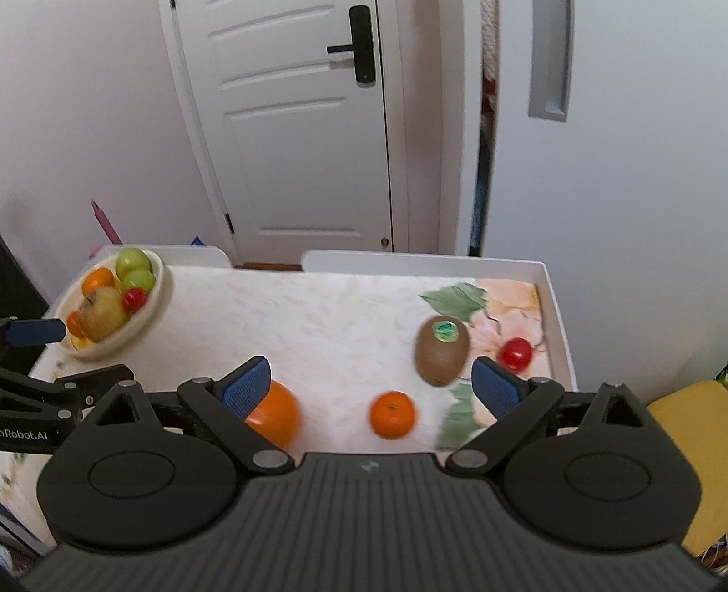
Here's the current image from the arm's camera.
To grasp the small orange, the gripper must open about 1.5 in.
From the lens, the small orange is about 9.4 in away.
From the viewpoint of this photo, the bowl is 13.6 in away.
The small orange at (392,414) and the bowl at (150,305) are 12.1 in apart.
